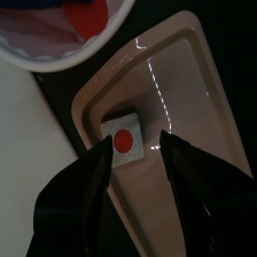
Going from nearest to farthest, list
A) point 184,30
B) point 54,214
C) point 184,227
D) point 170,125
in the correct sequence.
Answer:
1. point 54,214
2. point 184,227
3. point 184,30
4. point 170,125

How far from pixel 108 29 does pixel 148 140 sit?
0.14 m

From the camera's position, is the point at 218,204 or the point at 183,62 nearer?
the point at 218,204

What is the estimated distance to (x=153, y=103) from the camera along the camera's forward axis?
193 mm

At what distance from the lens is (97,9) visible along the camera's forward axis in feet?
0.49

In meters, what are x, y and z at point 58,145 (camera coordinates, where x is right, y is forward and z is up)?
(-0.075, 0.191, -0.013)

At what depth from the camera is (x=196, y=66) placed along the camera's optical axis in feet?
0.62

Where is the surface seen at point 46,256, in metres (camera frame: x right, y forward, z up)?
(-0.030, 0.066, -0.035)

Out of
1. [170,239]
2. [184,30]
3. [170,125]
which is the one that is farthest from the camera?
[170,239]

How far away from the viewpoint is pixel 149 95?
191mm

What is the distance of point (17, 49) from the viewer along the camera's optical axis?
8.5 centimetres

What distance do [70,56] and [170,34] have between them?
12.4 cm

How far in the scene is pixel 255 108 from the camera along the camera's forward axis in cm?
20.5

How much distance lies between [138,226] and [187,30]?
174 mm

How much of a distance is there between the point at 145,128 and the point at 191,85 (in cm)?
6.1

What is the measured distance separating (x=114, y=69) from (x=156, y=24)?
55 millimetres

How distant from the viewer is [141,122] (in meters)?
0.20

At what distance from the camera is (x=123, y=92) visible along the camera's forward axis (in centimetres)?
18.8

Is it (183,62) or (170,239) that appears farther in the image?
(170,239)

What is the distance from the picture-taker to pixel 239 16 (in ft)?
0.61

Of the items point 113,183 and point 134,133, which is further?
point 113,183

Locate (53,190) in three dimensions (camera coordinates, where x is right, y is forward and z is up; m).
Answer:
(-0.032, 0.077, -0.020)

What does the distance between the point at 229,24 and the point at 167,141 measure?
135 mm
